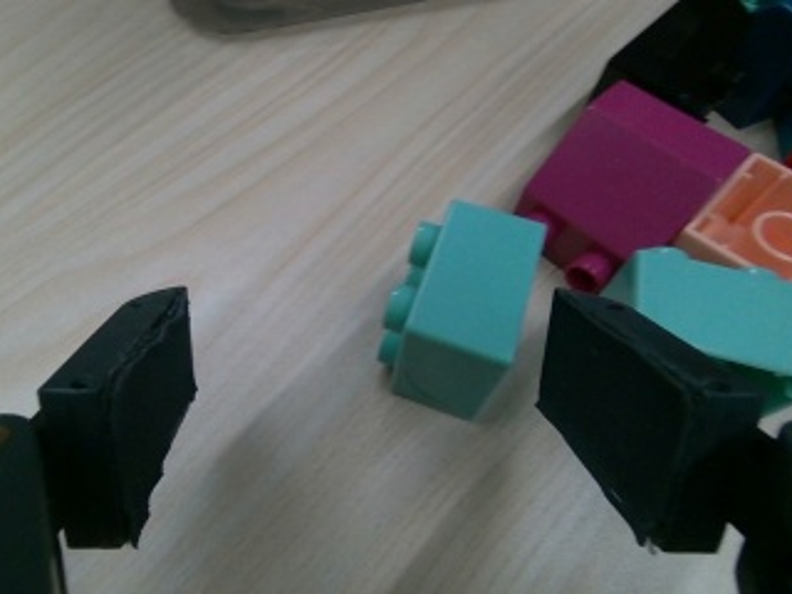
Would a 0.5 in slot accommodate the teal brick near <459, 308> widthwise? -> nope
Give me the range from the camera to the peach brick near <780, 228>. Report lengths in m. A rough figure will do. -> 0.12
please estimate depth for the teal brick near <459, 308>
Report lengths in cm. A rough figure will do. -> 10
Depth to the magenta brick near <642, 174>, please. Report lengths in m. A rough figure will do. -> 0.12
